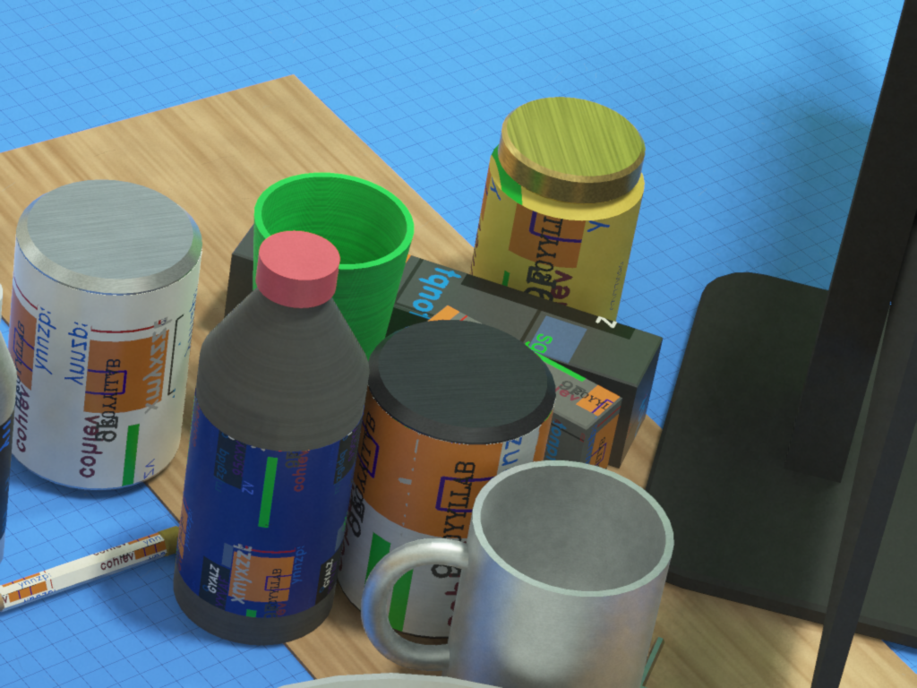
When the can at (102,332) and the spot at (749,82) are compared by camera distance, the farther is the spot at (749,82).
The distance from the camera to the jar at (562,203) is 142 cm.
Looking through the camera, the mug at (528,616) is about 123 cm away.
The spot at (288,91) is at a depth of 161 cm.
The vector from the can at (102,332) to the mug at (528,616) has a length of 21 cm.
The spot at (331,438) sits 125 cm from the camera.
The distance between the lens and the spot at (126,391) is 133 cm.
